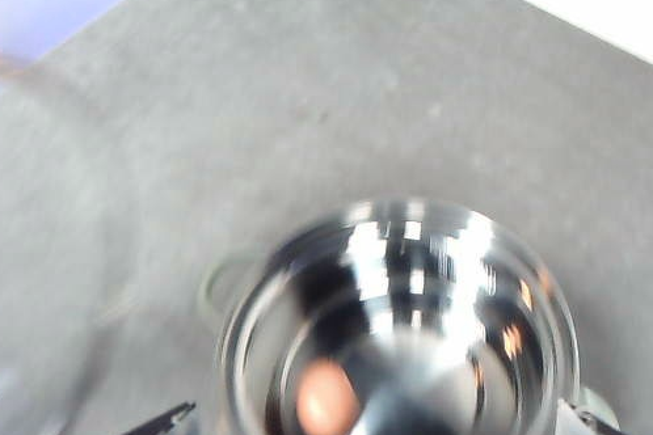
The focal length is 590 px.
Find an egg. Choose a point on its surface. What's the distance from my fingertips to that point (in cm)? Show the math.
Where the fingertips would meet: at (390, 417), depth: about 13.4 cm
Egg: at (327, 400), depth: about 44.0 cm
Forward = object depth - fingertip depth = 44.0 - 13.4 = 30.6 cm
Right of the fingertips: about -4.7 cm
Down from the fingertips: about 4.7 cm
Total distance = sqrt(forward^2 + right^2 + down^2) = sqrt(30.6^2 + (-4.7)^2 + 4.7^2) = 31.3 cm
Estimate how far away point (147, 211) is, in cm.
59.9
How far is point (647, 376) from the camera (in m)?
0.495
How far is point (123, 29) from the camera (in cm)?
71.2
